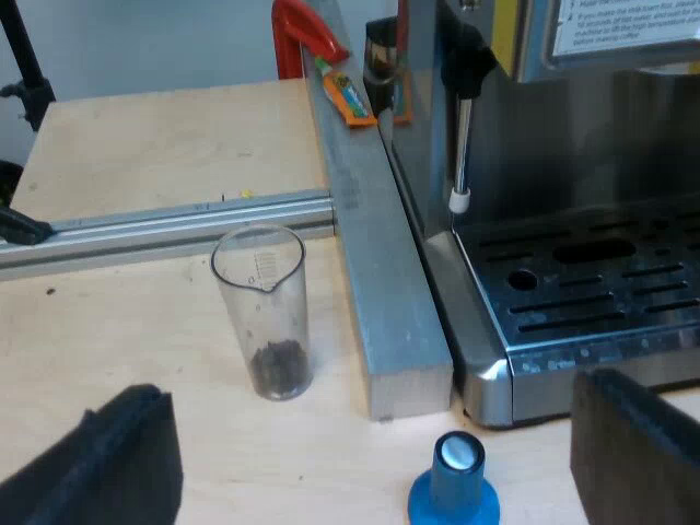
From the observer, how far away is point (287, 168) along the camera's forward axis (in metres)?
0.617

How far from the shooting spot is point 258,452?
1.330 ft

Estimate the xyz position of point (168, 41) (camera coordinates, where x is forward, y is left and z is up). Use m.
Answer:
(1.205, 0.342, 0.430)

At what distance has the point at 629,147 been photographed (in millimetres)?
444

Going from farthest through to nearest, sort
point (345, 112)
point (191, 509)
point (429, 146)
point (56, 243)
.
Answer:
point (345, 112) → point (56, 243) → point (429, 146) → point (191, 509)

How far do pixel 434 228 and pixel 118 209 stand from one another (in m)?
0.290

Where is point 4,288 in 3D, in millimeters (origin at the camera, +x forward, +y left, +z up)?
(516, 273, -7)

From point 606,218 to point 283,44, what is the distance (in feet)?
1.358

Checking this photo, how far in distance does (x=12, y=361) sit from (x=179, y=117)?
1.061 feet

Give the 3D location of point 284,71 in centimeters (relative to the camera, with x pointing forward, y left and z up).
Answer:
(74.0, 8.2, 23.1)

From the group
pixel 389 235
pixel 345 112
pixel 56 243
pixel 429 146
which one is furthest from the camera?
pixel 345 112

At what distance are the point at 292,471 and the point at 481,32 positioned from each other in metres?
0.263

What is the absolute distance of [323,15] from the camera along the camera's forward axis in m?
0.732

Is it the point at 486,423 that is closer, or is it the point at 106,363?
the point at 486,423

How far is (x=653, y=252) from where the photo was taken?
44.0 centimetres

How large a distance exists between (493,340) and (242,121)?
40.0 centimetres

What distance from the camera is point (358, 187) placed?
1.670ft

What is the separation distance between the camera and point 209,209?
53.0 cm

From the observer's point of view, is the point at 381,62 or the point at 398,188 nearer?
the point at 398,188

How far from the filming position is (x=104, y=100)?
719 millimetres

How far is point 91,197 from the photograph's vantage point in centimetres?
59.6

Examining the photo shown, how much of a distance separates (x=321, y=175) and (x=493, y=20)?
1.107 feet

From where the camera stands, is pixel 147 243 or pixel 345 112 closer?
pixel 147 243
